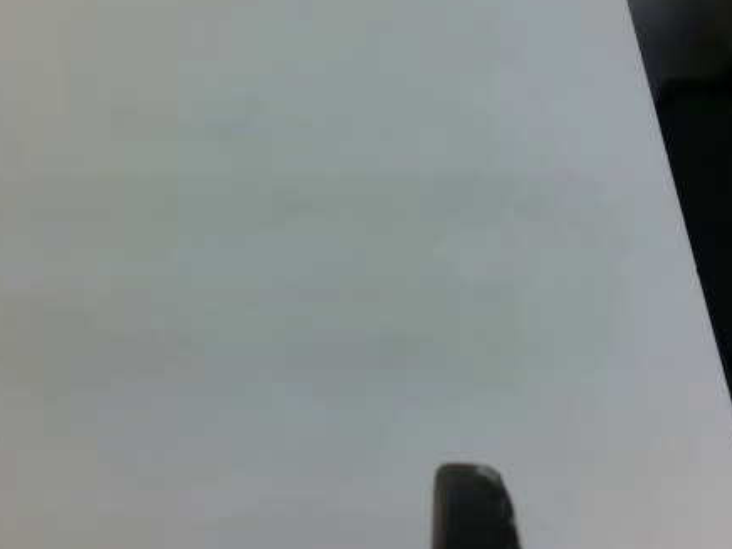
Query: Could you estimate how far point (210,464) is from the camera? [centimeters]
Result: ~48 cm
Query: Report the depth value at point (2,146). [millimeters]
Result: ~550 mm
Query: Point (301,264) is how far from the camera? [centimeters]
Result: ~53 cm
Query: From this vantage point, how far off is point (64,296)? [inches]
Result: ~20 in
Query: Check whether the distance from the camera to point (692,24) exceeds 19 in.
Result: Yep
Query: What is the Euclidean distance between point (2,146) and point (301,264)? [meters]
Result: ~0.18 m
